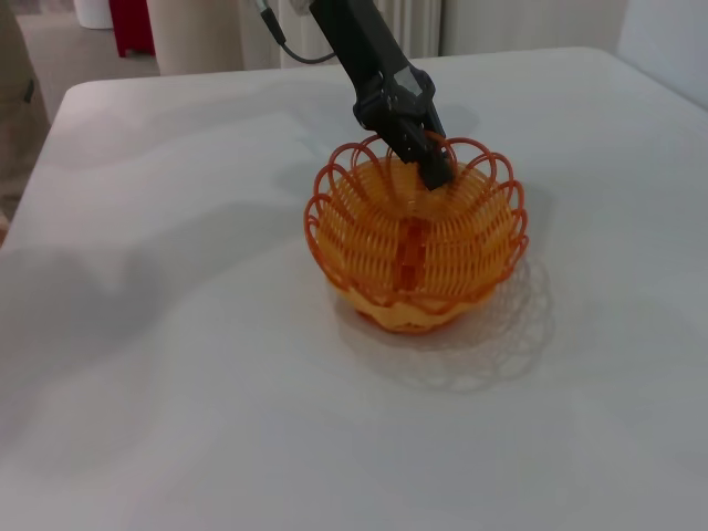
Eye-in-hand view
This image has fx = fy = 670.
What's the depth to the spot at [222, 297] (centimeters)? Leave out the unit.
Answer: 38.4
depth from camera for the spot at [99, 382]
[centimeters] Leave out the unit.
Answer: 32.8
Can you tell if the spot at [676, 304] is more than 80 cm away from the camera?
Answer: No
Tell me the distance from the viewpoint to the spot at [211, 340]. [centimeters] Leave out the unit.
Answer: 35.3
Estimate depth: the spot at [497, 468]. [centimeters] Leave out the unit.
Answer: 28.5
